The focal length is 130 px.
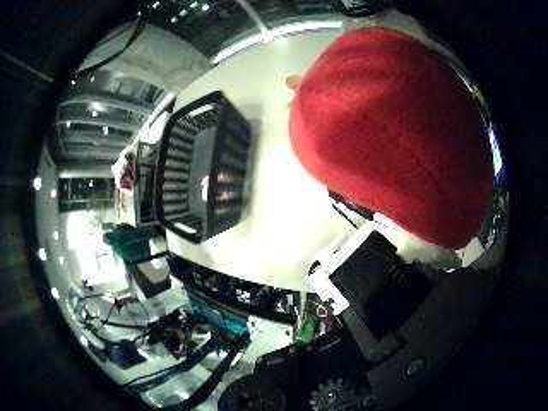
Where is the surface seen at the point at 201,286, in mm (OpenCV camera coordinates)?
(-291, 349, 430)

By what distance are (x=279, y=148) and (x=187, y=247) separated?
54.2 centimetres

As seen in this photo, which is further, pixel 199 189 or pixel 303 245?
pixel 199 189

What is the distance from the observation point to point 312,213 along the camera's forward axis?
0.954 ft

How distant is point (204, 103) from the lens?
0.873 feet

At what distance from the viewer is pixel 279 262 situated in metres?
0.33

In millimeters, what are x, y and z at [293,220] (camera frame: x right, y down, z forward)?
(53, 42, 308)

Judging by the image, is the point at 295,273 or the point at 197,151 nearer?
the point at 295,273

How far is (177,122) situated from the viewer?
342 millimetres

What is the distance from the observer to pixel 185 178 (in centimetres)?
43.8

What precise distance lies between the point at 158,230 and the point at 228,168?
2.55 metres

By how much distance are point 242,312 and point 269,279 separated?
5.74 inches

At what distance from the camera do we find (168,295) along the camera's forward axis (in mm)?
378

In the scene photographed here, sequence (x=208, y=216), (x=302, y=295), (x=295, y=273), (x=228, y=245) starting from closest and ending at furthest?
(x=208, y=216) < (x=295, y=273) < (x=228, y=245) < (x=302, y=295)

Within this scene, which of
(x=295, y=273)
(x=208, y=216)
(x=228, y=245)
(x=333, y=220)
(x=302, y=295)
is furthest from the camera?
(x=302, y=295)

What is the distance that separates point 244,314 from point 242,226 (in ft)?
0.92

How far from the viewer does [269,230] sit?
1.092 feet

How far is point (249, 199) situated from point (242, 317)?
37.8cm

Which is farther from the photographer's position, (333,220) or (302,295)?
(302,295)

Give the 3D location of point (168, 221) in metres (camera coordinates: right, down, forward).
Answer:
(-0.333, 0.062, 0.345)

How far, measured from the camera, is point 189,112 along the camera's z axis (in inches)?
11.84

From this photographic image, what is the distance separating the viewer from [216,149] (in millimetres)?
231

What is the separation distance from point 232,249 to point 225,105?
38.9 centimetres
